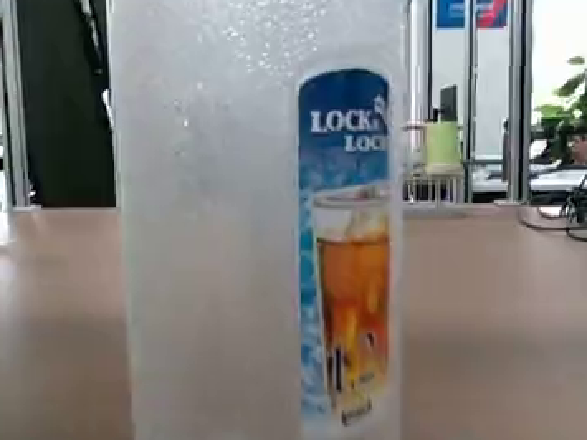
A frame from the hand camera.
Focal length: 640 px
**Is the camera closer to the surface at (491,399) than to the bottle located at (262,227)? (yes/no)**
no

**What depth does the camera see the surface at (371,7) at? Give it in meters. No need to be exact.**
0.17 m

**Camera distance of the surface at (225,12)? Give it in meters. No need to be exact.**
0.16 m

**What's the 3D distance the bottle located at (262,227) to the surface at (225,12)? Give it in meters. No need to be exact.**
0.06 m

**Depth of the surface at (195,220) from the viewer? Give it in meters. No need to be exact.**
0.17 m

